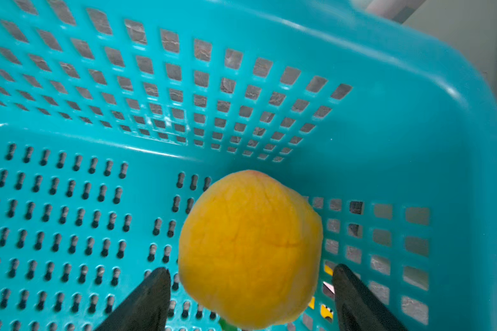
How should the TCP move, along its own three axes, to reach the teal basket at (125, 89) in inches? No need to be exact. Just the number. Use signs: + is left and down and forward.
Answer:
2, -3, 2
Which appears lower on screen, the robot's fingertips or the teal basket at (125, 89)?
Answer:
the robot's fingertips
